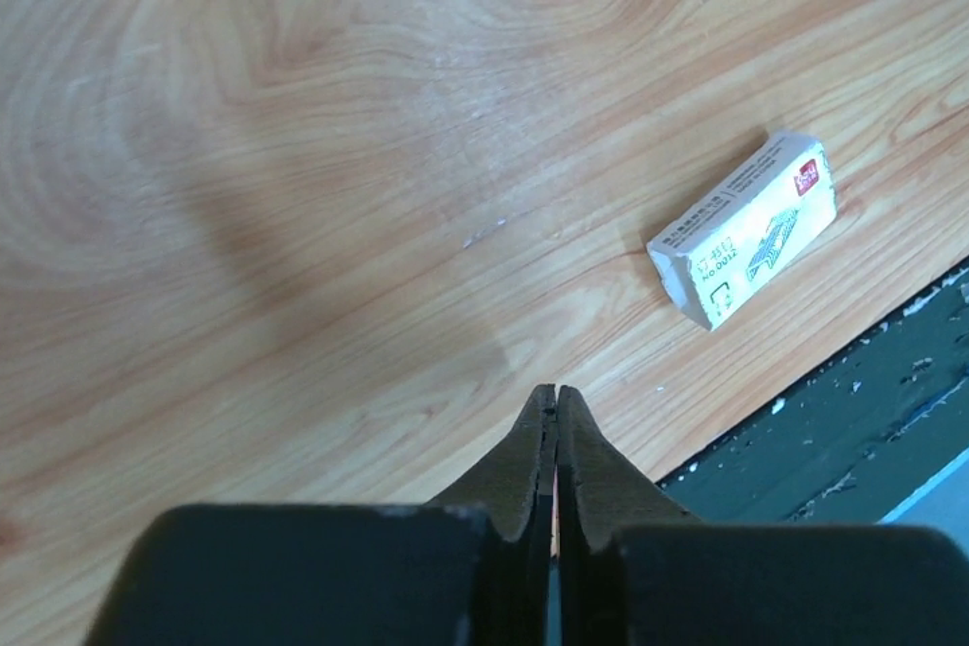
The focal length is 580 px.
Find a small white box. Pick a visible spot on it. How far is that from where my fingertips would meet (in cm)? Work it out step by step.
Where the fingertips would meet: pixel (555, 397), depth ≈ 14.9 cm
Small white box: pixel (746, 229), depth ≈ 16.0 cm
Ahead = object depth - fingertip depth = 16.0 - 14.9 = 1.1 cm
Right of the fingertips ≈ 5.2 cm
Down from the fingertips ≈ -4.5 cm
Total distance = √(ahead² + right² + down²) = √(1.1² + 5.2² + (-4.5)²) = 7.0 cm
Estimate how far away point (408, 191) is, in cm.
13.7
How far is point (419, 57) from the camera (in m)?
0.126
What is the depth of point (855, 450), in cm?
26.2
